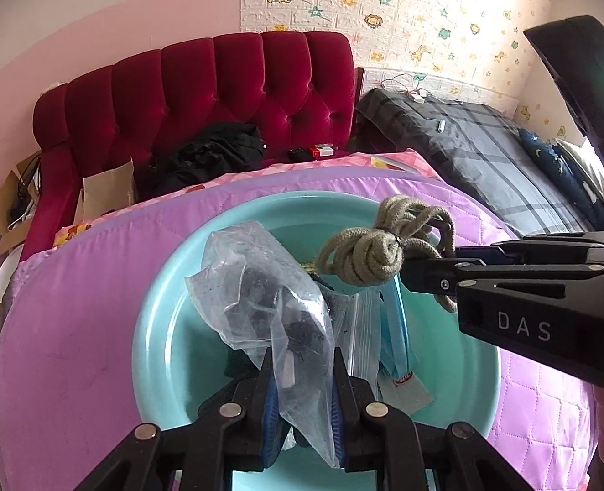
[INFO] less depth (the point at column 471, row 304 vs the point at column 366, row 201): the point at column 471, row 304
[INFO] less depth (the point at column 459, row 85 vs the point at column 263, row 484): the point at column 263, row 484
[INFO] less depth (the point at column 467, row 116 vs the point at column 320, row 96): the point at column 320, row 96
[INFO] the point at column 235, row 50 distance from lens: 79.5cm
